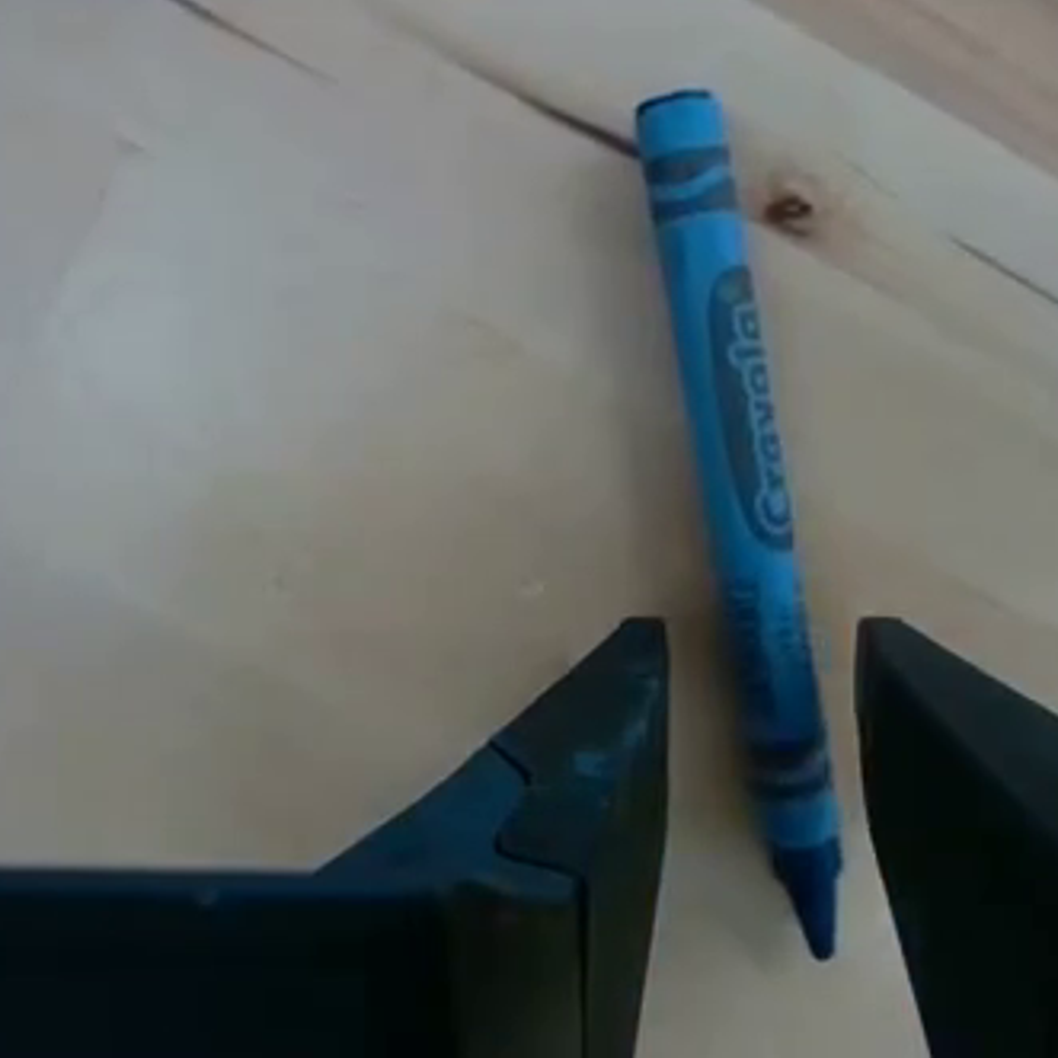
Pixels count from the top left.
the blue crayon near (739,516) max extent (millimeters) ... 92
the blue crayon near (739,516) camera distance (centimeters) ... 10
